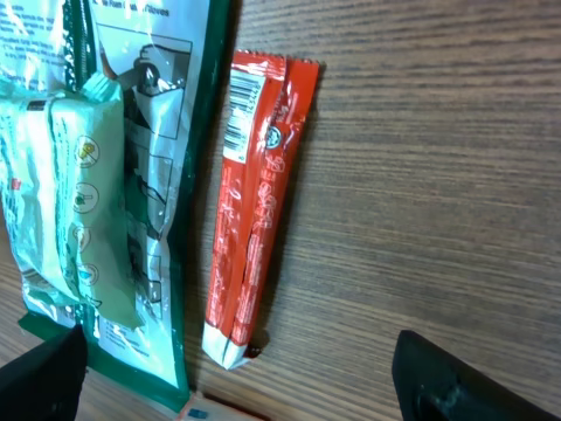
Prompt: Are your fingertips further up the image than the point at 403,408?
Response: yes

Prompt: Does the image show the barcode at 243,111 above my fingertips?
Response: yes

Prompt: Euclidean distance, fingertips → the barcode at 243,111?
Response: 8.5 cm

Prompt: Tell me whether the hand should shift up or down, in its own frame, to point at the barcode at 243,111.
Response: up

